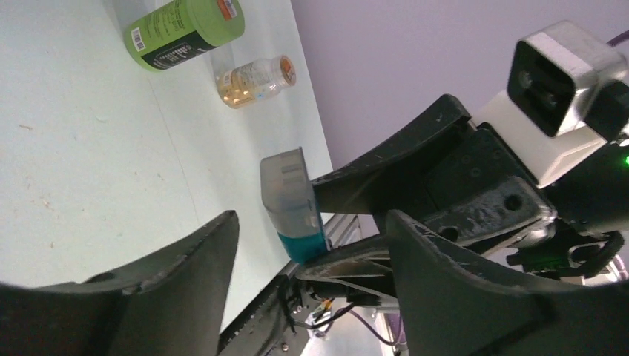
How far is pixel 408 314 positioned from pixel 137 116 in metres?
0.296

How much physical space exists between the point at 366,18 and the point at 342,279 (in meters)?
0.673

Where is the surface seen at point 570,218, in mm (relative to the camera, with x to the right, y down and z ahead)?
(164, 26, 205)

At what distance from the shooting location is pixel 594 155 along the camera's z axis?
0.191 meters

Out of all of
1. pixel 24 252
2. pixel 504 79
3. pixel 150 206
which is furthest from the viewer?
pixel 504 79

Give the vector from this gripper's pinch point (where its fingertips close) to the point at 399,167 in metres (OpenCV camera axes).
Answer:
(0.053, -0.026, 0.050)

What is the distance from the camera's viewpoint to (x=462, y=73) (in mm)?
666

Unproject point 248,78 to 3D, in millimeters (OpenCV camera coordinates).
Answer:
(-84, -124, 395)

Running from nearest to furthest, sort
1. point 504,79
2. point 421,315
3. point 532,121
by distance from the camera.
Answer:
point 421,315 < point 532,121 < point 504,79

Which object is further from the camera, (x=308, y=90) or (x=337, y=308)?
(x=308, y=90)

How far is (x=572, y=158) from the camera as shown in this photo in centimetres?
16.2

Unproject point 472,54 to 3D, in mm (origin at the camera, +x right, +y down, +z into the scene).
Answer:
(320, -254, 651)

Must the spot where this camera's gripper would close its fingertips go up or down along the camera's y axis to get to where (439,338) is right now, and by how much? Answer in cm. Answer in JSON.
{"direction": "down", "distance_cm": 2.5}

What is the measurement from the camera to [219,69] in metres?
0.423

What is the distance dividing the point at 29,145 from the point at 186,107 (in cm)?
16.1

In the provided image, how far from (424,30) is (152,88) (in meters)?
0.571

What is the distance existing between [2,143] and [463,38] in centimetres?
72.2

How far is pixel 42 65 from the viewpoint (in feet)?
0.773

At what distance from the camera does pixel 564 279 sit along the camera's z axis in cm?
25.1

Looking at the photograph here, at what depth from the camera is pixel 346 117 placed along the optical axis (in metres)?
0.780

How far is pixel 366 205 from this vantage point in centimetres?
22.3

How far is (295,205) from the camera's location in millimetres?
144

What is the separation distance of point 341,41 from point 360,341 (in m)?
0.685

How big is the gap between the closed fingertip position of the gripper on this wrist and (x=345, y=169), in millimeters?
57

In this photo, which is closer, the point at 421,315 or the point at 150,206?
the point at 421,315

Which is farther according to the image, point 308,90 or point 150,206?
point 308,90

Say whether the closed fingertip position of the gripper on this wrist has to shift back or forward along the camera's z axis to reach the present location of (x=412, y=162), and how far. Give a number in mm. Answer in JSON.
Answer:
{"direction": "forward", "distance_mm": 50}
